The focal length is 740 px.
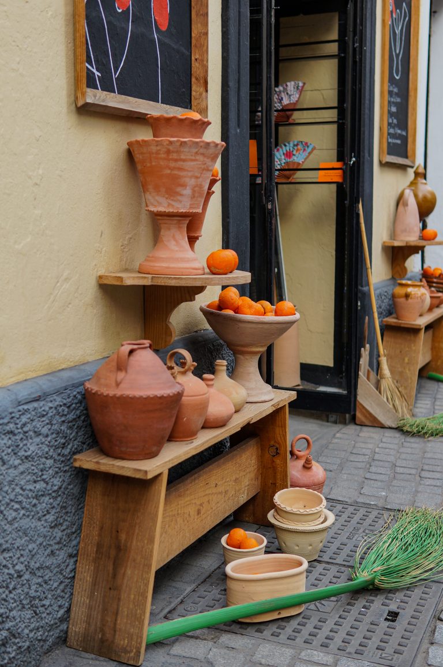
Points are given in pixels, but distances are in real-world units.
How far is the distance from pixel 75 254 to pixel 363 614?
163cm

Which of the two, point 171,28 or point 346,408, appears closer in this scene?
point 171,28

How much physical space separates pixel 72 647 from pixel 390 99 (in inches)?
195

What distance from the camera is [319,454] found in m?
4.55

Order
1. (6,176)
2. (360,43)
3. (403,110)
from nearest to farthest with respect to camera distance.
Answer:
(6,176)
(360,43)
(403,110)

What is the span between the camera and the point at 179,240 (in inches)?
110

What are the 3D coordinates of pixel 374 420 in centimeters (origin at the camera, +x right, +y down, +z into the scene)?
(107, 61, 519)

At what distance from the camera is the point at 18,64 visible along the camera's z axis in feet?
7.16

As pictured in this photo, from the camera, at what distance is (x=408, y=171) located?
6781 millimetres

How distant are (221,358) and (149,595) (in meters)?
1.43

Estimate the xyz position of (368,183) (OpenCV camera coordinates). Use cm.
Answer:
(106, -109, 538)

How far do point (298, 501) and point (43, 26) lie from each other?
2.11m

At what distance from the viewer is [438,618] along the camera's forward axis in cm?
264

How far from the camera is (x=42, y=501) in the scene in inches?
90.4

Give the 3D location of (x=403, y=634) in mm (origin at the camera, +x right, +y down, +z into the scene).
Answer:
(621, 1026, 2533)

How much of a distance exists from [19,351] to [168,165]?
0.85 m

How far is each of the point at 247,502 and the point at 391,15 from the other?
165 inches

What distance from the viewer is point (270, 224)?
172 inches

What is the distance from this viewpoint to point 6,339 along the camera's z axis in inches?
86.4

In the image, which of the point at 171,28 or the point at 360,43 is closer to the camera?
the point at 171,28

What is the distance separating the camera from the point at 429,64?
26.9ft

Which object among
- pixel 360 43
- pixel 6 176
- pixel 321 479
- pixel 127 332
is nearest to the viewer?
pixel 6 176

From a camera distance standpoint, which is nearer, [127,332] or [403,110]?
[127,332]
